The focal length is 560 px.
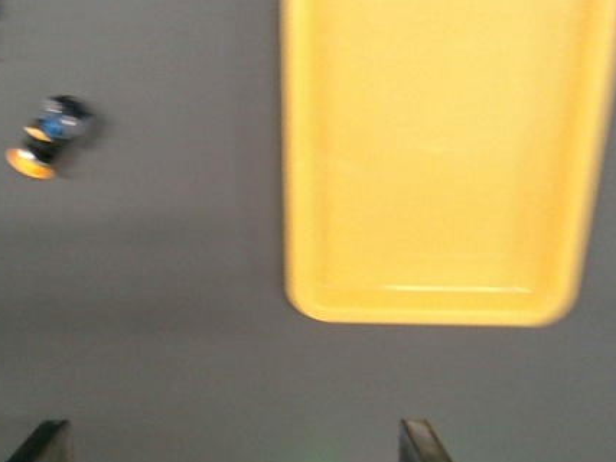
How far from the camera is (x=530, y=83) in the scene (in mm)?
503

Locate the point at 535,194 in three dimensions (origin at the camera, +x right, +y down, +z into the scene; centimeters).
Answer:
(21.0, -3.4, 53.5)

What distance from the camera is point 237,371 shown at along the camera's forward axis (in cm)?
60.7

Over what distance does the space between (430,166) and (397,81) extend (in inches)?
3.31

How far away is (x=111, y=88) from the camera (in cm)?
51.3

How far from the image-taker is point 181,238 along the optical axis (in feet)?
1.834

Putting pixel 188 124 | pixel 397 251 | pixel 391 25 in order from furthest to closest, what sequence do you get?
pixel 397 251 > pixel 188 124 > pixel 391 25

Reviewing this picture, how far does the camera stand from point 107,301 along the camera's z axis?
58.3 cm

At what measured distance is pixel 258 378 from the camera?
609mm

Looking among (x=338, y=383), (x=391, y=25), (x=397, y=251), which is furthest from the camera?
(x=338, y=383)

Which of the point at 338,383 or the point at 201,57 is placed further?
the point at 338,383

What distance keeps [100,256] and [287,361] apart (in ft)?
0.750

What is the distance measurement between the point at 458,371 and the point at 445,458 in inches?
19.60

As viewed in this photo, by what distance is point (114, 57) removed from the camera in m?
0.503

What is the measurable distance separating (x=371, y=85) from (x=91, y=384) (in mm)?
445

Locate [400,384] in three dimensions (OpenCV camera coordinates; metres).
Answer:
(0.098, 0.166, 0.608)

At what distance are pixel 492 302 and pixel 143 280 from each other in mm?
354

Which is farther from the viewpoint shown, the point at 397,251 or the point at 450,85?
the point at 397,251

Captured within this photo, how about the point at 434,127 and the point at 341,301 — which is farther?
the point at 341,301

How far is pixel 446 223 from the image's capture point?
546 millimetres

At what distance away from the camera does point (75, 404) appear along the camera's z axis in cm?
62.7

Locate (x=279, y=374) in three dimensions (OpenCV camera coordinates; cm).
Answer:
(-3.2, 15.7, 60.8)

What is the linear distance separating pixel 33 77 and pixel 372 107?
31.9 cm
